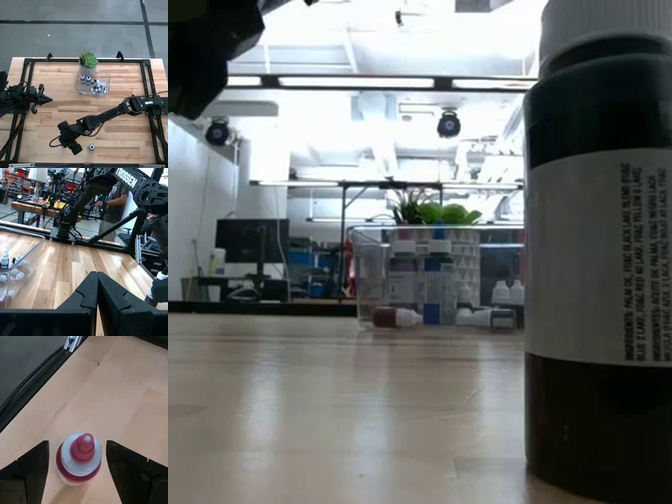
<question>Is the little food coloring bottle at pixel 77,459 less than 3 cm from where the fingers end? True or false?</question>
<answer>true</answer>
